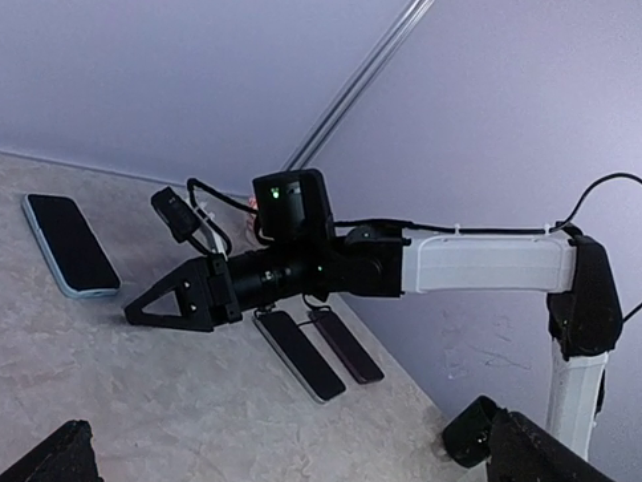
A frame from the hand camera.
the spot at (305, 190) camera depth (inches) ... 18.0
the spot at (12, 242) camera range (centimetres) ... 40.8
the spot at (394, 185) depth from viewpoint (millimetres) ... 914
